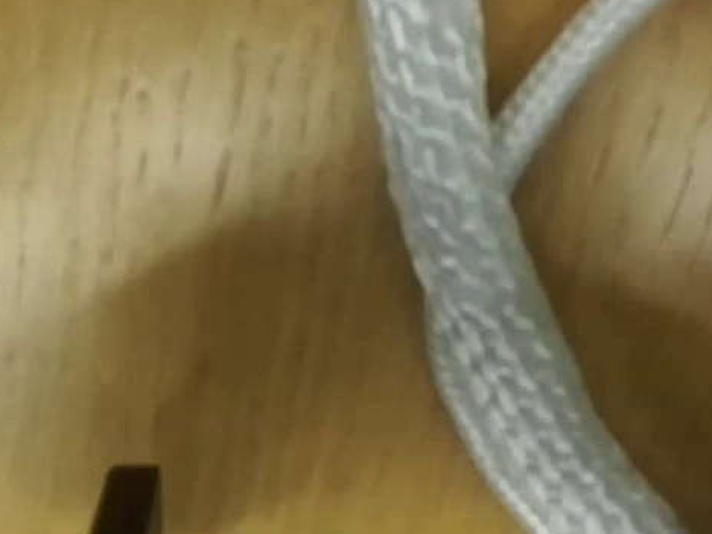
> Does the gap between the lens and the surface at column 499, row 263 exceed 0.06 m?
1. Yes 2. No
1
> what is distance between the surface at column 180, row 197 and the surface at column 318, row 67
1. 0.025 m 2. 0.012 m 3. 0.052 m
1
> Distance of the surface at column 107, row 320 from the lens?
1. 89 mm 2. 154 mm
2
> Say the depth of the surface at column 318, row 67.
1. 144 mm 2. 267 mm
1
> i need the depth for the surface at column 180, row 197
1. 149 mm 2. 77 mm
1
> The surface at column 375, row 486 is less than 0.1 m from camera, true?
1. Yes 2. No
2
